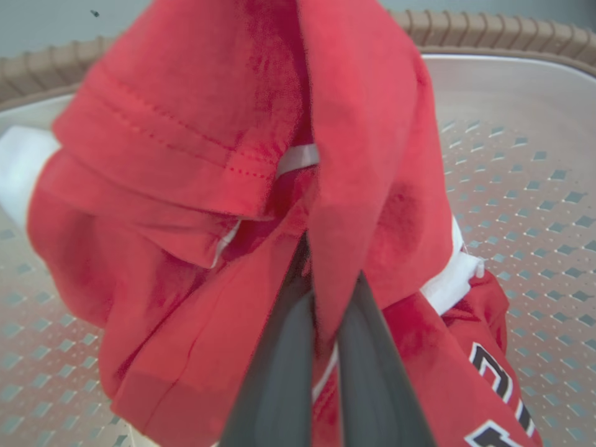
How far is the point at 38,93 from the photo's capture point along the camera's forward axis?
8.5 cm

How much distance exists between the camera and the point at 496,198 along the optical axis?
17.0cm

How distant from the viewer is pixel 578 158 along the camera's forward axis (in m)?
0.118

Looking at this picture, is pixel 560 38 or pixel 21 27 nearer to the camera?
pixel 560 38

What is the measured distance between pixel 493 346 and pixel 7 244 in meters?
0.231

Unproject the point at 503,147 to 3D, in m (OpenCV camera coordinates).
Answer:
(0.104, -0.039, 0.139)

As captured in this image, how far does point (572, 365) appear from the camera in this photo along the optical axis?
0.148 metres

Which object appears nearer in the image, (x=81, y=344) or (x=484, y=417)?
(x=484, y=417)

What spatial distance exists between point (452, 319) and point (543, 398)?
80 mm

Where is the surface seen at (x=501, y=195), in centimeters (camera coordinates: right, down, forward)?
(12.1, -1.7, 16.6)

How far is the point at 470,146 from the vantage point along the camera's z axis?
146mm

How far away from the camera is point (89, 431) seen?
0.165 m

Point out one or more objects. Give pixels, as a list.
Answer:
- lettered garment (483,372)
- plain red garment (197,124)

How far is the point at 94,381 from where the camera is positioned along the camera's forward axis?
173mm

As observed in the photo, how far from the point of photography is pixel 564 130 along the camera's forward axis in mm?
115

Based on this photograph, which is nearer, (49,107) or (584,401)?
(49,107)

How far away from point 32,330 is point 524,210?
0.256m
